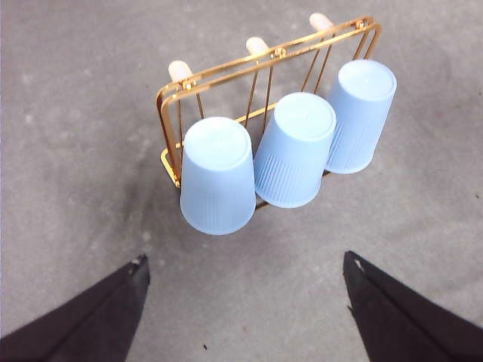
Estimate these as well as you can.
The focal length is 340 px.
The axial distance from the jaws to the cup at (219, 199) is 16.3 cm.
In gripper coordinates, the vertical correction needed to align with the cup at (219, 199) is 4.6 cm down.
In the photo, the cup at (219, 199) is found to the left of the gripper.
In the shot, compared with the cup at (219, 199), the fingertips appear lower.
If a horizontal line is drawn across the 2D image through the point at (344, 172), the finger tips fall below it.
